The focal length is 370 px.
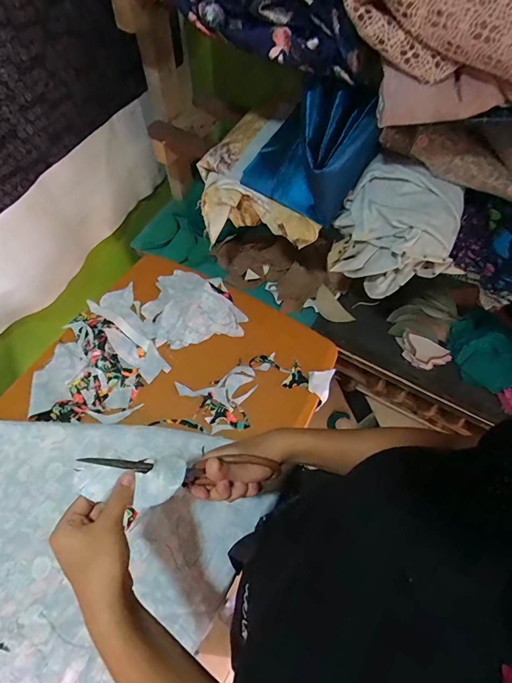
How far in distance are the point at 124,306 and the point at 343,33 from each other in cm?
55.9

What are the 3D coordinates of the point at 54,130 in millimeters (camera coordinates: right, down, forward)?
(-374, -392, 689)

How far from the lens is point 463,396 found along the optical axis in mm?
791

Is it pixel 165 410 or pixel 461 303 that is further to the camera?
pixel 461 303

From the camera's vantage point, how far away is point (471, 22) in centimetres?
37.4

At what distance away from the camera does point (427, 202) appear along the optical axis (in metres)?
0.58

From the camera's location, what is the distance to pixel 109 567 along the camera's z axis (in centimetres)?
31.3

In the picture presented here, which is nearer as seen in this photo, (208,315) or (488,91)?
(488,91)

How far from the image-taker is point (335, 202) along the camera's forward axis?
2.003 ft

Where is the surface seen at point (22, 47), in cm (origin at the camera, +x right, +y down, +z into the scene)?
(-36.8, -46.4, 58.5)

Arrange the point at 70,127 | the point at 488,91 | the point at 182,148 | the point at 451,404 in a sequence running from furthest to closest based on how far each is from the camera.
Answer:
1. the point at 182,148
2. the point at 451,404
3. the point at 70,127
4. the point at 488,91

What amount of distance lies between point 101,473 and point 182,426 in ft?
0.84

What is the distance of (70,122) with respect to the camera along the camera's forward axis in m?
0.71

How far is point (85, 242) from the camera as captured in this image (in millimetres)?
852

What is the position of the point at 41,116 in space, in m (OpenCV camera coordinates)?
(-0.379, -0.397, 0.655)

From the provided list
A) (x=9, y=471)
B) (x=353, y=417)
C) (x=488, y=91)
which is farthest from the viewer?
(x=353, y=417)

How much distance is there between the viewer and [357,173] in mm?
601

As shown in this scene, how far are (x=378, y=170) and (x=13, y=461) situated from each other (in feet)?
2.45

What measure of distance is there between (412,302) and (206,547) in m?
0.64

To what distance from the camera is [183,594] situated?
513 millimetres

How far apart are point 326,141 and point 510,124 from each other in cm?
22.9

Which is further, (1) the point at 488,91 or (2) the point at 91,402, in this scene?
(2) the point at 91,402

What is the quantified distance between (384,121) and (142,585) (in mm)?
708
